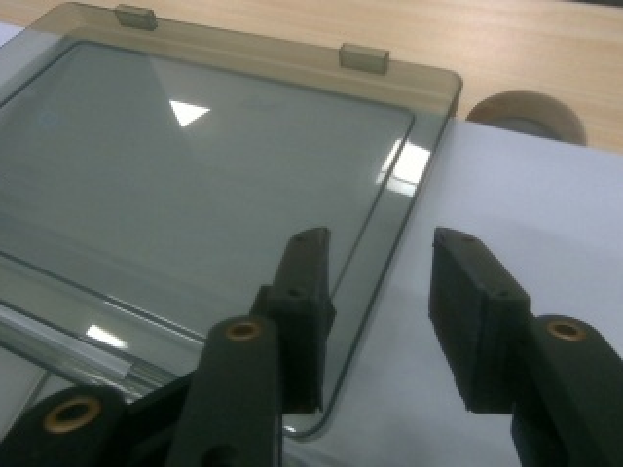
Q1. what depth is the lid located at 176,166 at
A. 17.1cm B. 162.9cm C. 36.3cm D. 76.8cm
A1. A.

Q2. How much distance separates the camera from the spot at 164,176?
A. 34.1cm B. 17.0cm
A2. B.

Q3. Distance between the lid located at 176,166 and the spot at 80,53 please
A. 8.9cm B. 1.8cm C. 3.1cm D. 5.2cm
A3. A.

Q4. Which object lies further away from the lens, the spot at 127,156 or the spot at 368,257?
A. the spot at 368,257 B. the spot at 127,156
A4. B.

